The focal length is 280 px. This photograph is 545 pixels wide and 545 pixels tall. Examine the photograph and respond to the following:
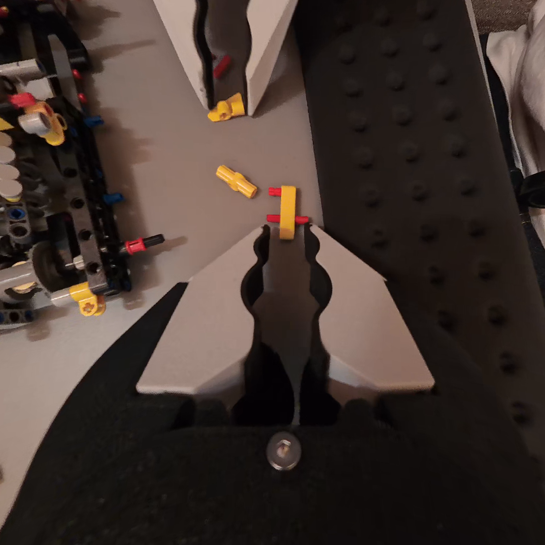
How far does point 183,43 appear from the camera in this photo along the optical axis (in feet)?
0.443

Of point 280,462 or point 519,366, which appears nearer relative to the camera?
point 280,462

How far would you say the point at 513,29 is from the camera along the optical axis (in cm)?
92.9

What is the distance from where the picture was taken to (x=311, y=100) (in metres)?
0.160

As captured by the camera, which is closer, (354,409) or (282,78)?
(354,409)

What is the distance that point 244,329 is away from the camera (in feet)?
0.261

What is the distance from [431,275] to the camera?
0.444ft

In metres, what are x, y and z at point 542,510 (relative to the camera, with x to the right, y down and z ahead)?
(0.044, 0.038, 0.046)

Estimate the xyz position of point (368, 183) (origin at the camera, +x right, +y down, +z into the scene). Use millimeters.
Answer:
(51, -48, 144)

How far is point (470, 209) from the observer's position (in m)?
0.136

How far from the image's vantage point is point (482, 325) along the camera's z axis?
0.428 ft

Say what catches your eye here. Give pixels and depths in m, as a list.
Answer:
- loose yellow connector (236, 181): 0.158 m
- grey table (172, 141): 0.168 m

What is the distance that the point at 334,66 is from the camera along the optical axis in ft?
0.500

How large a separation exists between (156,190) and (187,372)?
0.418ft

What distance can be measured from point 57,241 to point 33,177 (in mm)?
34

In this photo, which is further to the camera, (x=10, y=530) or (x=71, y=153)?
(x=71, y=153)

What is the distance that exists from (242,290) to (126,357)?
36mm

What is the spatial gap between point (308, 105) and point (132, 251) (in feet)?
0.428
